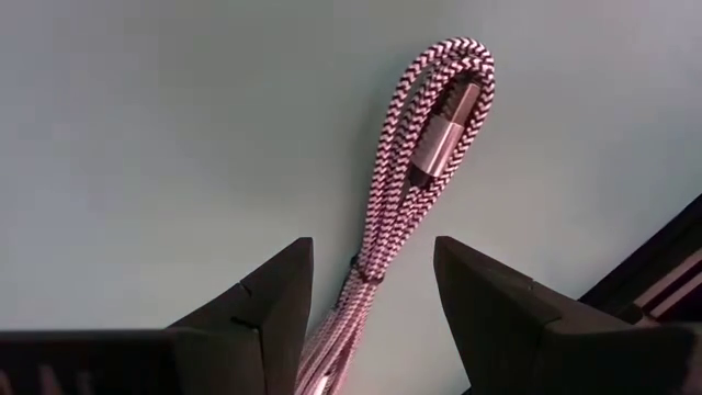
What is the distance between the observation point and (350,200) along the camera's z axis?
0.148m

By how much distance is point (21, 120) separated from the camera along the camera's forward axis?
12.3 centimetres

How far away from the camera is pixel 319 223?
0.497 feet

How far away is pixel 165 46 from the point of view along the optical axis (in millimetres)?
117

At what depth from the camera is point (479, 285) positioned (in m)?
0.079

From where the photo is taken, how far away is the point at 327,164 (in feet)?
0.458

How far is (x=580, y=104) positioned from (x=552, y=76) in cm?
1.8

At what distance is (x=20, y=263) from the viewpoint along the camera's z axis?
0.148 meters

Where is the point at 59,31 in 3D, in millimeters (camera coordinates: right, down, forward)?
(-92, -53, 113)

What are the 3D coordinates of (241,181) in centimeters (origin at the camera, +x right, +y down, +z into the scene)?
(-4.2, -0.6, 14.0)

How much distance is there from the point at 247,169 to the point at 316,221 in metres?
0.035

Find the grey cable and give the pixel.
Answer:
(422, 154)

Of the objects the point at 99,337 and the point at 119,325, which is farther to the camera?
the point at 119,325

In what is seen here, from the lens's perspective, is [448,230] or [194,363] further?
[448,230]

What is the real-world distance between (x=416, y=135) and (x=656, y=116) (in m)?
0.099

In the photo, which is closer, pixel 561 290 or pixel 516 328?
pixel 516 328

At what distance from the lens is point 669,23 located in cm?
12.5

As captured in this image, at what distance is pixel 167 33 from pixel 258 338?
4.13 inches
